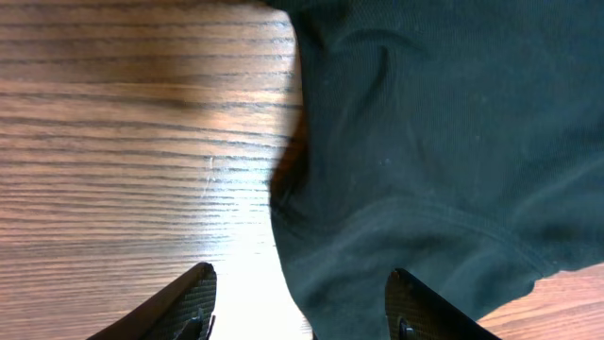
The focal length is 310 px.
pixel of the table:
(x=112, y=142)
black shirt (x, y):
(x=453, y=142)
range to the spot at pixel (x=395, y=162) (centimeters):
14.2
